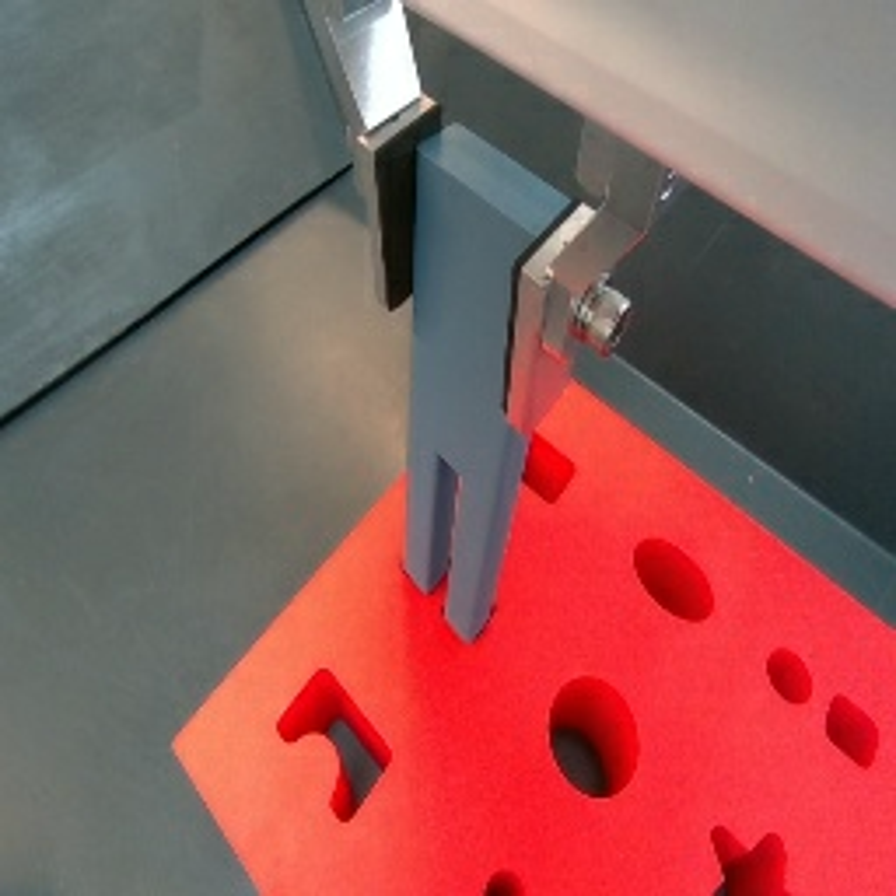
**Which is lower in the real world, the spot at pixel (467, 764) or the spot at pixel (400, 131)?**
The spot at pixel (467, 764).

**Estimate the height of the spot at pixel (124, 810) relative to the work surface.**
0.000 meters.

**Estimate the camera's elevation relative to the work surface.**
0.269 meters.

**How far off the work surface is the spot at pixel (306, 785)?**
0.050 meters.

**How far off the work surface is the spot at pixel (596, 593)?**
0.050 meters.

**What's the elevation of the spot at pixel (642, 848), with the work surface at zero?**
0.049 meters.

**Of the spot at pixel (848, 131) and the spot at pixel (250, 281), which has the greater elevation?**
The spot at pixel (848, 131).

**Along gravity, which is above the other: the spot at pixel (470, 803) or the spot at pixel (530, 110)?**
The spot at pixel (530, 110).

